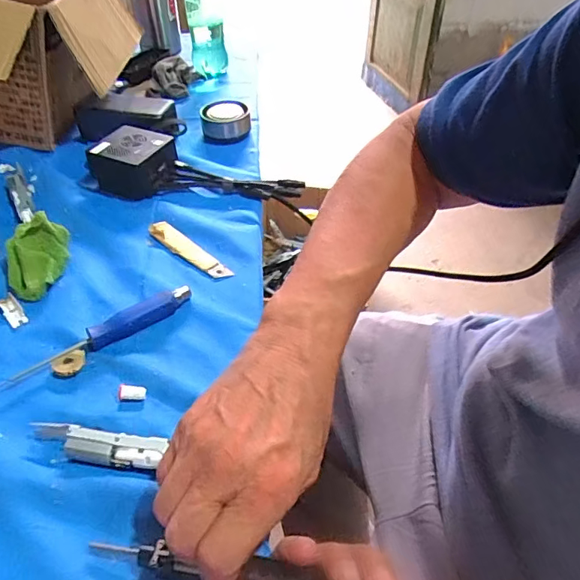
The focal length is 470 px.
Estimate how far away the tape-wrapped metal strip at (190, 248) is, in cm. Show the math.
Edge pixels: (151, 224), (224, 278)
Actual size ≈ 9.1 cm
Size in pixels = sqrt((224 - 151)^2 + (278 - 224)^2) = 91 px
Distance from the camera = focal length * actual size / size in pixels = 470 * 9.1 / 91 = 47.0 cm
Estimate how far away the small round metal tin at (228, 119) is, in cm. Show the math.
Edge pixels: (201, 122), (251, 122)
Actual size ≈ 6.8 cm
Size in pixels = 251 - 201 = 50 px
Distance from the camera = focal length * actual size / size in pixels = 470 * 6.8 / 50 = 63.9 cm
